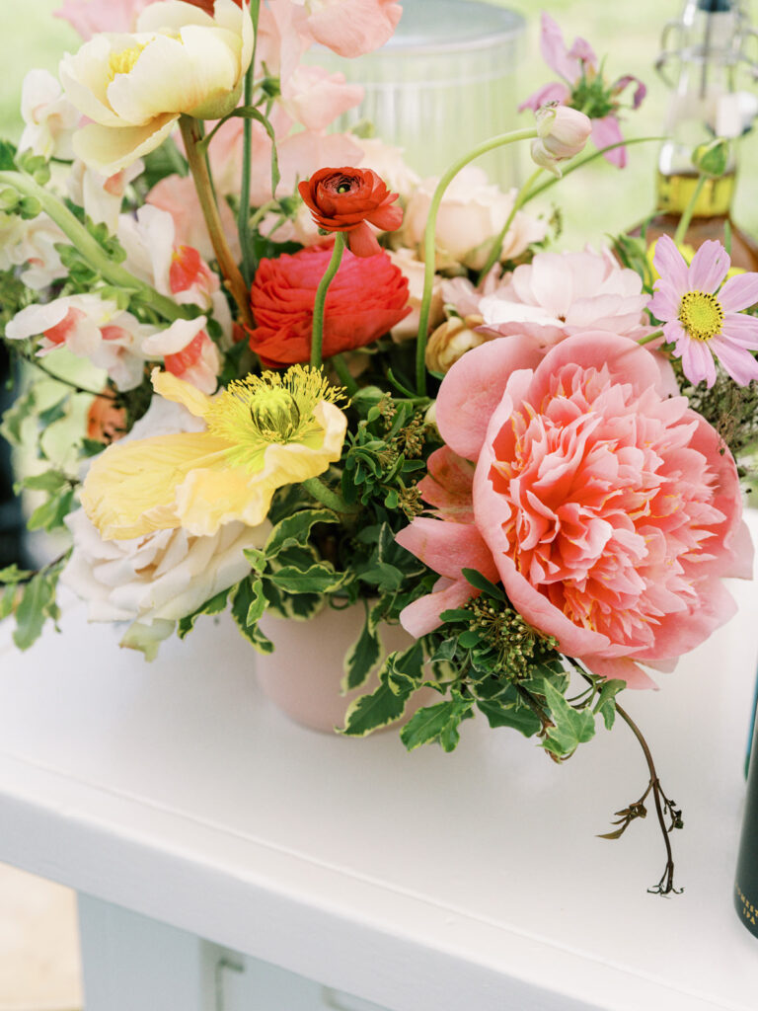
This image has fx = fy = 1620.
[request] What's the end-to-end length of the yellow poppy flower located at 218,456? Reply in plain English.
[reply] In the real world, the longest dimension of the yellow poppy flower located at 218,456 is about 11.7 cm.
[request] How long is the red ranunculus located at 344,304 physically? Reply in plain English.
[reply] The real-world length of the red ranunculus located at 344,304 comes to approximately 6.9 cm.
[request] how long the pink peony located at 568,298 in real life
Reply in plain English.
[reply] The true length of the pink peony located at 568,298, not its pixel size, is 7.4 cm.
